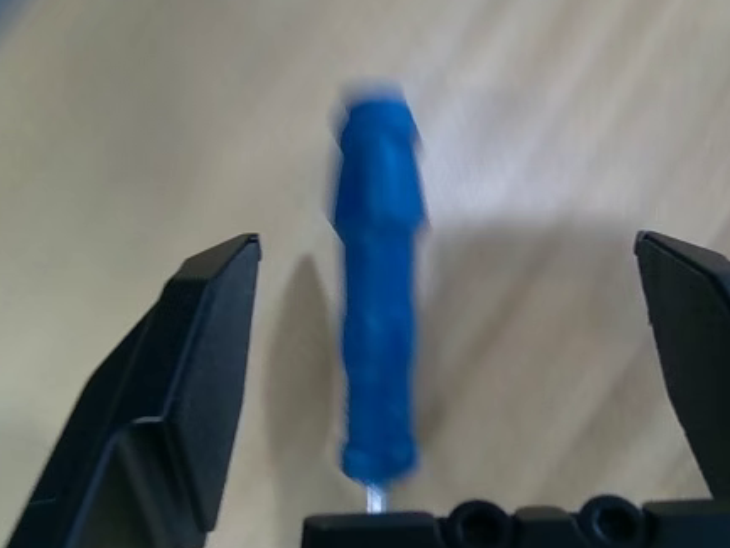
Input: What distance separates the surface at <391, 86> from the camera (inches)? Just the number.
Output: 6.7
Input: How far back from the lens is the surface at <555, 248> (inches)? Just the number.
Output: 6.4
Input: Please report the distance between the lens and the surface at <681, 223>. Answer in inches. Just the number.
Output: 6.1
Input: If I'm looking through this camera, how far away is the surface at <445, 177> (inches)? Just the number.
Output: 6.6
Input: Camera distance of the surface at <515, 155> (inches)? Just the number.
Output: 6.5
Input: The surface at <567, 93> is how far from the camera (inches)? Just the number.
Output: 6.4
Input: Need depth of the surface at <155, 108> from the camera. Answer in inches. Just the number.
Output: 7.2
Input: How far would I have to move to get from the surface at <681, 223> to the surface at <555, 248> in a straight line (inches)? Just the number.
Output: 1.2
